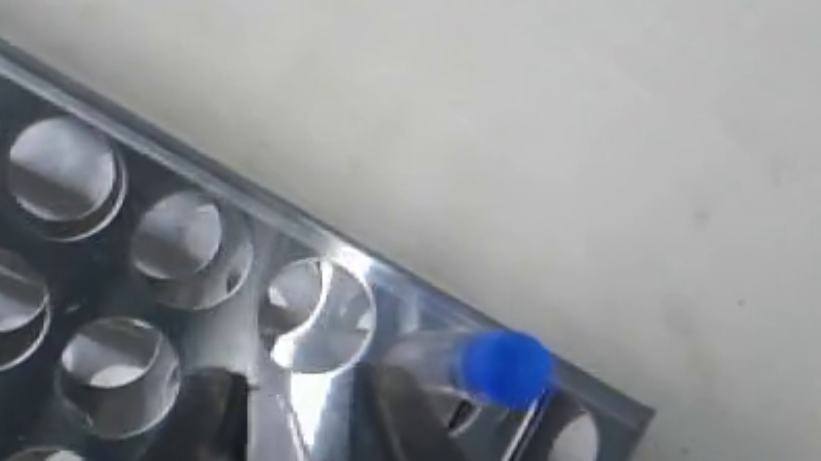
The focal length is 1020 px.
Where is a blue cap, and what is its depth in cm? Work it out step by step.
Position in the image: (506, 368)
Edges: (461, 353), (550, 382)
Size in pixels = √((550 − 461)² + (382 − 353)²) = 94 px
Actual size ≈ 1.4 cm
Distance = focal length × actual size / size in pixels = 1020 × 1.4 / 94 = 15.2 cm
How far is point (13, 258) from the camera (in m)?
0.174
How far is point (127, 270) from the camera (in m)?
0.177
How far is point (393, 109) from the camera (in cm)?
27.1
